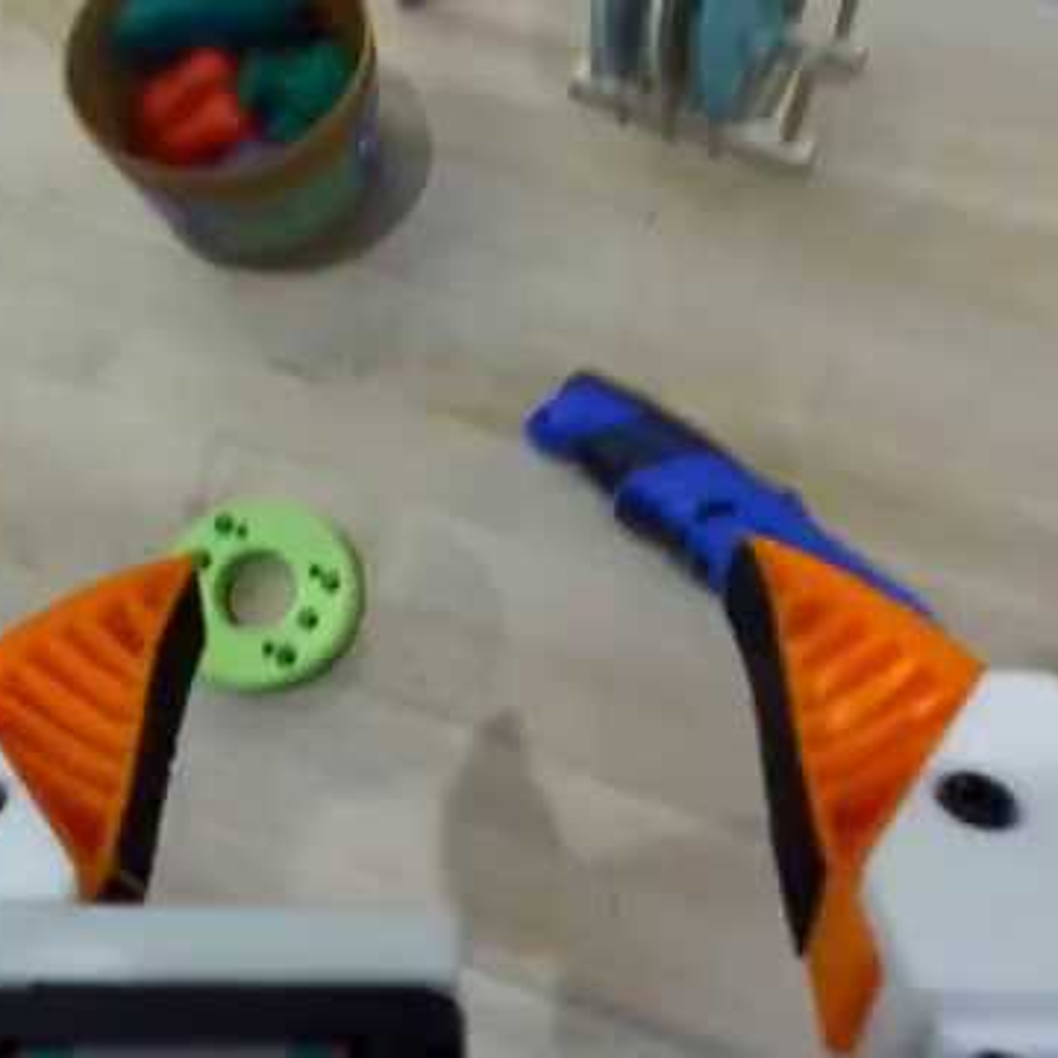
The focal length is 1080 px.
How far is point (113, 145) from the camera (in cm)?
47.3
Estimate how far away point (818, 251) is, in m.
0.526
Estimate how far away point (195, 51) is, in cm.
51.8
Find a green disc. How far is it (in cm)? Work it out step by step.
Position in the image: (271, 656)
Edge pixels: (256, 504), (290, 683)
Size in the image = sqrt((290 - 256)^2 + (683 - 504)^2) = 182 px
Actual size: about 8.4 cm
Distance from the camera = focal length * actual size / size in the image = 1080 * 8.4 / 182 = 49.8 cm
